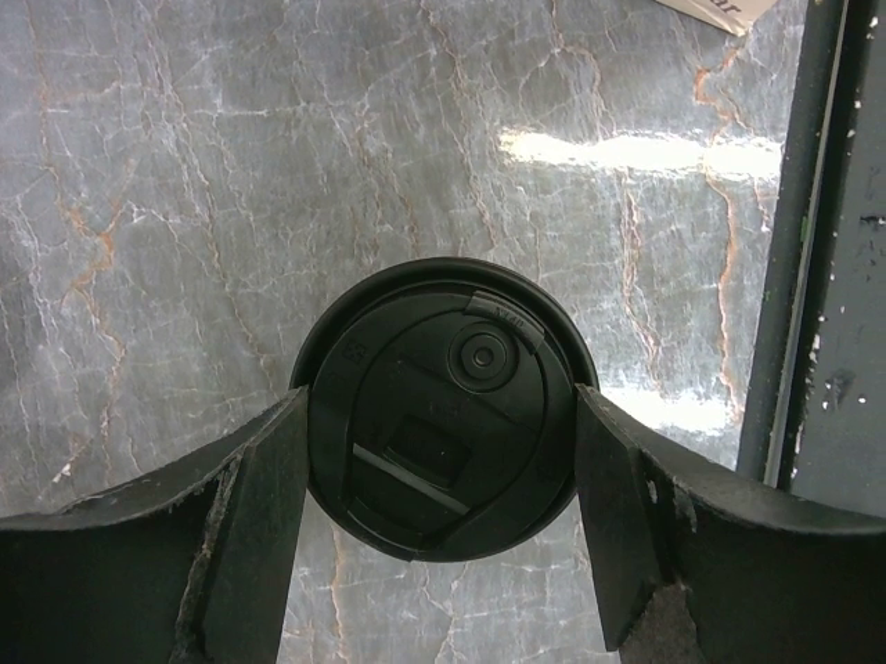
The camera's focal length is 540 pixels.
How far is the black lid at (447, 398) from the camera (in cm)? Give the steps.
True size ≈ 8.3 cm
Edges: (423, 260), (475, 557)
Size in the image = √((475 - 423)² + (557 - 260)²) = 302 px
Distance from the camera = focal length × true size / size in the image = 540 × 8.3 / 302 = 14.8 cm
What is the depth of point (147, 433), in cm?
25.7
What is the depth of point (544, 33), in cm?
22.8
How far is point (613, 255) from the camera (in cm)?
23.8
